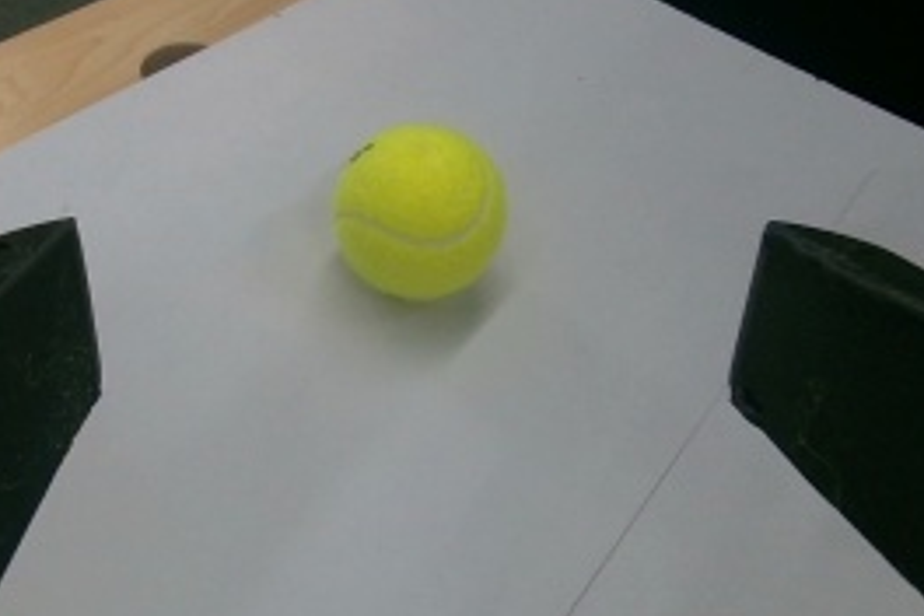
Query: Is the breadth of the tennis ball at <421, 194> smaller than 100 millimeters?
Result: yes
